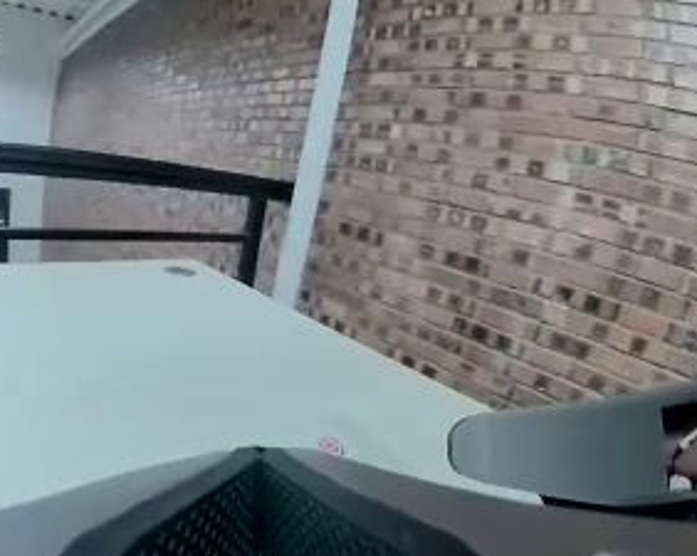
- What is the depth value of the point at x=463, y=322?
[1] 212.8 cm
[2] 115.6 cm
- 2
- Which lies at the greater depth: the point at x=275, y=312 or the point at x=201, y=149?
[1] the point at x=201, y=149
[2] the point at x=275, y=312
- 1
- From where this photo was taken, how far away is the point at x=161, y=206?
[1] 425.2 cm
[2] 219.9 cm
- 2
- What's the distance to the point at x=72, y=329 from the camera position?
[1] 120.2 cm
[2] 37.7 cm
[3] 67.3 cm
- 2
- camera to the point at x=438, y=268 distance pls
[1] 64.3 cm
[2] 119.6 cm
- 2
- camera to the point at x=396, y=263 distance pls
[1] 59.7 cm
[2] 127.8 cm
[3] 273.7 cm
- 2
